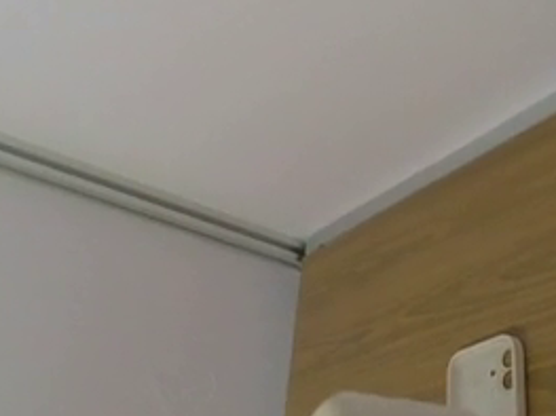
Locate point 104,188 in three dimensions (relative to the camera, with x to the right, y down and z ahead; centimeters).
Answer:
(-19.1, -2.0, 93.2)

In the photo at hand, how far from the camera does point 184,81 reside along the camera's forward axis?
0.75 metres

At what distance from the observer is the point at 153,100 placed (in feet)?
2.57

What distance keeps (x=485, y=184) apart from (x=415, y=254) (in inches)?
3.97

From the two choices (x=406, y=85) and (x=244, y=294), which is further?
(x=244, y=294)

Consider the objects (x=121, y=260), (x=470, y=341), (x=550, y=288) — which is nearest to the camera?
(x=550, y=288)

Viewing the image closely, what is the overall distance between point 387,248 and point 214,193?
0.22 metres

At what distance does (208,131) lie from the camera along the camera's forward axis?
0.82 m

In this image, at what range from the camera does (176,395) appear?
2.969ft

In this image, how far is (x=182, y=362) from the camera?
924 mm

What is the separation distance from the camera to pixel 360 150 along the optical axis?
812mm

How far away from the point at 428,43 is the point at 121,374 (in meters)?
0.47

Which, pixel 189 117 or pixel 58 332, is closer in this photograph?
pixel 189 117

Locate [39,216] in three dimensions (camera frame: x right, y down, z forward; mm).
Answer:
(-256, 10, 903)

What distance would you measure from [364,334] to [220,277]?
0.770 feet

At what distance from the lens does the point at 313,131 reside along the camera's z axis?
79.6 centimetres

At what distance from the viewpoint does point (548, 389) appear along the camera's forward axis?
1.885 ft

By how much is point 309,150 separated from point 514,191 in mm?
220

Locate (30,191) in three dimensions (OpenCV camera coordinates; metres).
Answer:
(-0.266, -0.017, 0.907)

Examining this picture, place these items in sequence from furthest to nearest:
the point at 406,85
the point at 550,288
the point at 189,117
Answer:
the point at 189,117 > the point at 406,85 > the point at 550,288

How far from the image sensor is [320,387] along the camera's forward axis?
85.5 centimetres

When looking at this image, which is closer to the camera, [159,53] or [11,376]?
[159,53]

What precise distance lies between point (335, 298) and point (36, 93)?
0.36m
